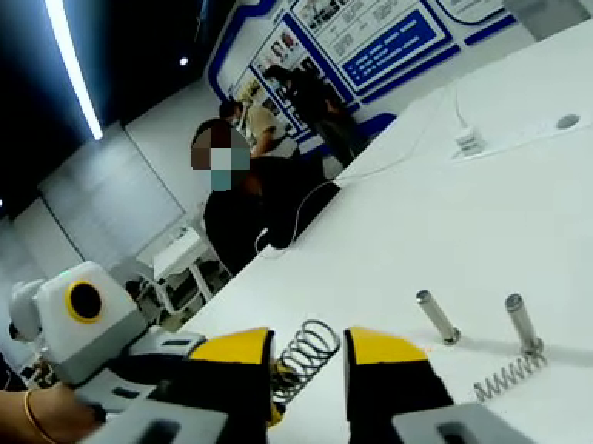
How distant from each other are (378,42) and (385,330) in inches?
101.88

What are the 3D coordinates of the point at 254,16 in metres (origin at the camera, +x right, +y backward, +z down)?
(-0.478, -2.965, -2.196)

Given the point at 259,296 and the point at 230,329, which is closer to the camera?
the point at 230,329

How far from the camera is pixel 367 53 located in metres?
2.44

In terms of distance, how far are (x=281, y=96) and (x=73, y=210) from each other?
11.079 ft

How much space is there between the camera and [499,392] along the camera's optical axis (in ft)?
0.54

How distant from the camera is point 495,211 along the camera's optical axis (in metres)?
0.32

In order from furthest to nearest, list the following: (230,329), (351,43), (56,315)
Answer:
(351,43) > (230,329) > (56,315)

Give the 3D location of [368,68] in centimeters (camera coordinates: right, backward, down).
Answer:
(63.5, -256.4, -133.6)

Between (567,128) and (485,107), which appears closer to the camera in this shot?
(567,128)

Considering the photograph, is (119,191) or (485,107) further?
(119,191)

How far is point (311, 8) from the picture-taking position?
243.7 cm

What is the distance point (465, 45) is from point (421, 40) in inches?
14.25

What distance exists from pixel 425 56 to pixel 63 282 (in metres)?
2.58

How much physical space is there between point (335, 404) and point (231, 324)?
0.34m

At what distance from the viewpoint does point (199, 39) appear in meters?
3.93

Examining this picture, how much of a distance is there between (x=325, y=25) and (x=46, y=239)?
4573 millimetres

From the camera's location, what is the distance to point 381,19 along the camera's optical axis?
2.09m

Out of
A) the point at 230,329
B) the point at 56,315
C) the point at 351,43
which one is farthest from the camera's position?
the point at 351,43

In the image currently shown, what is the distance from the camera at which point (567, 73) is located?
1.315 ft

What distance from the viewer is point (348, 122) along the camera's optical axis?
3.18 meters

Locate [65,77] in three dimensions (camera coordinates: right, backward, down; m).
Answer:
(-2.583, -2.630, -1.462)

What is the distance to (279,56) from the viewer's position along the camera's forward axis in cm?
320.4
